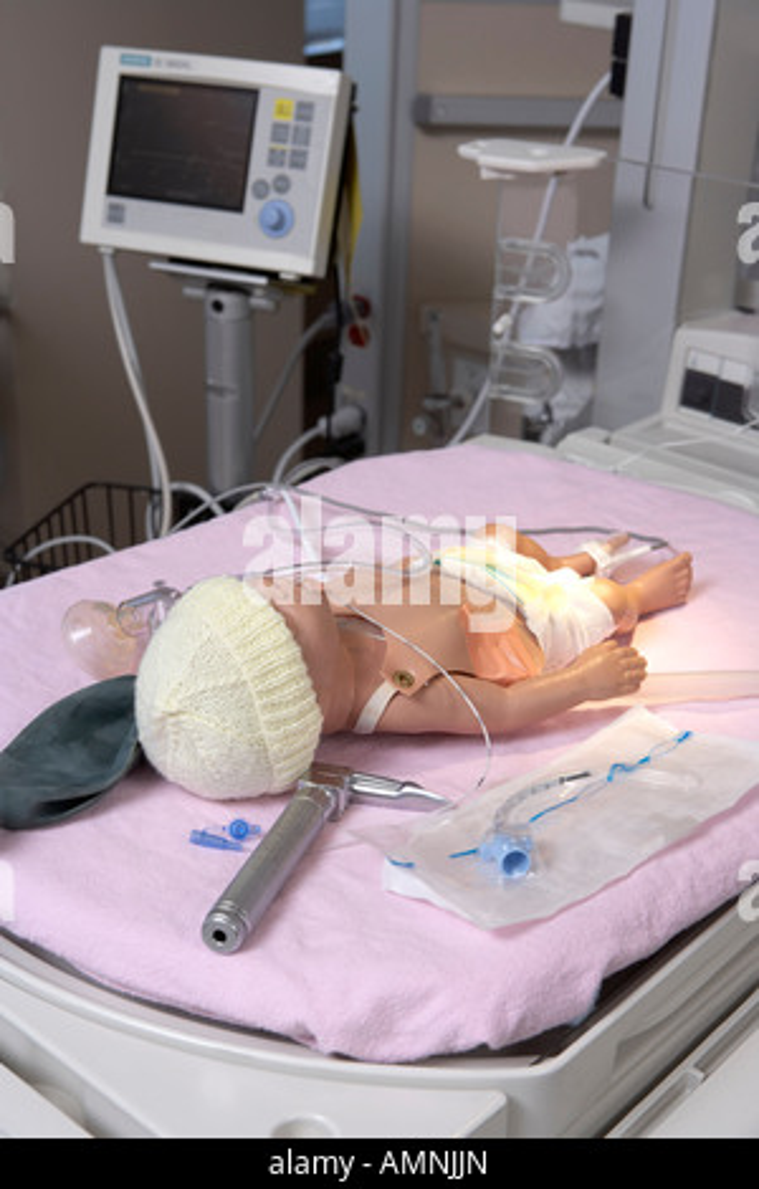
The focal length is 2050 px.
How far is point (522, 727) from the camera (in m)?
1.486
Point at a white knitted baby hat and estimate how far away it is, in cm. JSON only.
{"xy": [226, 694], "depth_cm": 134.1}
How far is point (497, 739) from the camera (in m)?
1.483
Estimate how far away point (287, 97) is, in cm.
198.2
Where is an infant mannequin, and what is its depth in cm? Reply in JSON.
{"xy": [385, 661], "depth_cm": 145.9}
